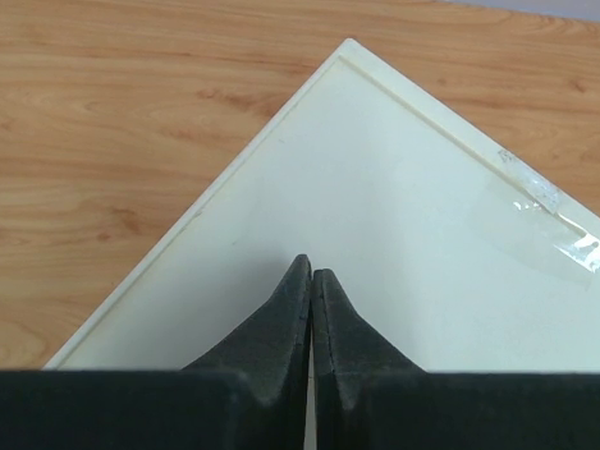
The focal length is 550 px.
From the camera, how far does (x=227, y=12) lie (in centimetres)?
47.6

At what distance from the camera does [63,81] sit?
0.421 metres

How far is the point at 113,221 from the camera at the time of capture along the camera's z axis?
391 millimetres

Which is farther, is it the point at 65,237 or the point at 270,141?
the point at 65,237

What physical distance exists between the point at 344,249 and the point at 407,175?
0.032 m

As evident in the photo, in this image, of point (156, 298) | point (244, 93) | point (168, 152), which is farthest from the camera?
point (244, 93)

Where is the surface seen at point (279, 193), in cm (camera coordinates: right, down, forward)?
(-0.6, -0.9, 16.4)

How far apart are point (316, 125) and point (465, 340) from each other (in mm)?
78

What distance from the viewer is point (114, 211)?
1.294 feet

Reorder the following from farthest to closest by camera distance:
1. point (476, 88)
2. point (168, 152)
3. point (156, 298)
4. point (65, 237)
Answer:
point (476, 88) > point (168, 152) > point (65, 237) > point (156, 298)

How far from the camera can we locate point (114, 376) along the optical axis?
1.39 inches

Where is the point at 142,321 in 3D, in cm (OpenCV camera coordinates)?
(-4.1, 2.5, 14.8)

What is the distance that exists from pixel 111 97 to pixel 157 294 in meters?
0.317

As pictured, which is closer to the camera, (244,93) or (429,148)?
(429,148)

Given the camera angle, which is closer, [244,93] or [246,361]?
[246,361]

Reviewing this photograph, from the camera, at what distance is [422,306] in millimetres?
159

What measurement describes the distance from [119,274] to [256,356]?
12.42 inches

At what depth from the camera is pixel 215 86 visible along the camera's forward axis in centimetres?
44.7

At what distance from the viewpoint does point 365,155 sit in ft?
0.561

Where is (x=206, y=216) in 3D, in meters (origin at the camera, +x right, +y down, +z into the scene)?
(-0.027, -0.002, 0.160)

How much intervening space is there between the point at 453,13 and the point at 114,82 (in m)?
0.327

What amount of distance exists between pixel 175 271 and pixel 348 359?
81 millimetres

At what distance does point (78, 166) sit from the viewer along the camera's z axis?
1.313ft
